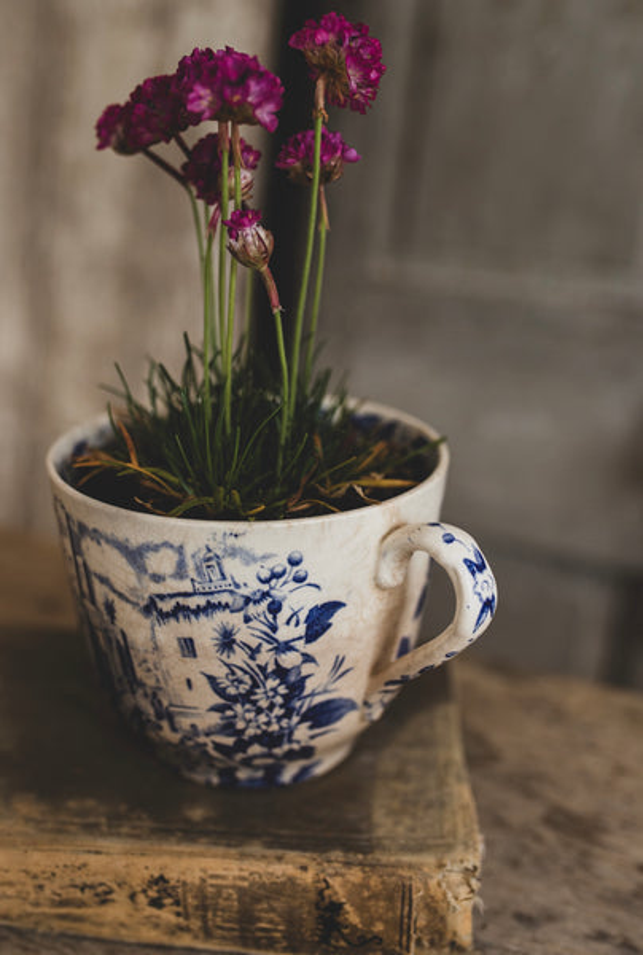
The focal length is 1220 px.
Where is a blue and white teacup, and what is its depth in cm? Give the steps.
Position in the image: (264, 619)
Opposite edges: (83, 626), (494, 610)
Size in the image = sqrt((494 - 83)^2 + (626 - 610)^2) = 411 px
Actual size ≈ 10.0 cm
Depth = focal length * actual size / size in the image = 1220 * 10.0 / 411 = 29.7 cm
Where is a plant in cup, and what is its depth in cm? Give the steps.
Position in the image: (225, 376)
Opposite edges: (244, 514), (253, 56)
Size in the image = sqrt((253 - 244)^2 + (514 - 56)^2) = 458 px
Actual size ≈ 11.6 cm
Depth = focal length * actual size / size in the image = 1220 * 11.6 / 458 = 30.9 cm
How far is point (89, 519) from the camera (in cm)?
29.4
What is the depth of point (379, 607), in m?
0.305
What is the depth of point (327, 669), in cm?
30.2
